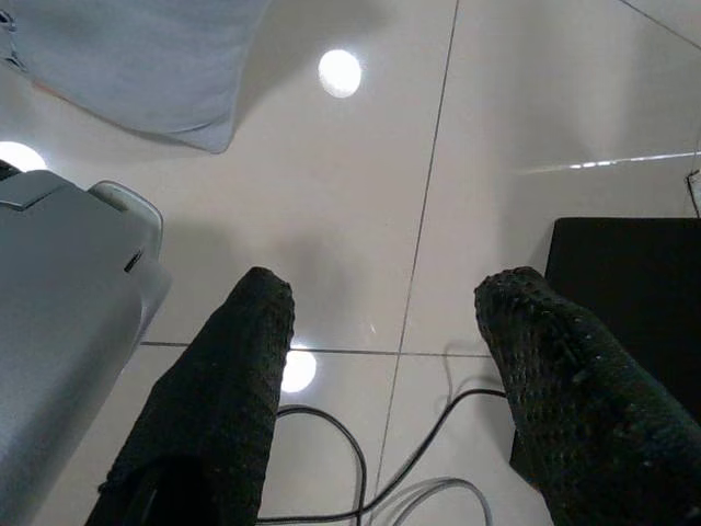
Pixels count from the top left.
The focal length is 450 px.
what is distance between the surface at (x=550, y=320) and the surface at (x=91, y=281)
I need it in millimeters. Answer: 134 millimeters.
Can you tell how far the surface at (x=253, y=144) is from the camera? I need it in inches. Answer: 18.3 inches.
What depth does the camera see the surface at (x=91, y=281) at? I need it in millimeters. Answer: 141 millimeters.
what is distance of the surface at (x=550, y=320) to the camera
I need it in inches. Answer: 2.9 inches.
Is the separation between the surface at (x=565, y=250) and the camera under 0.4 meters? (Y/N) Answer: N.
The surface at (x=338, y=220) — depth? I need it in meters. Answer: 0.528 meters.
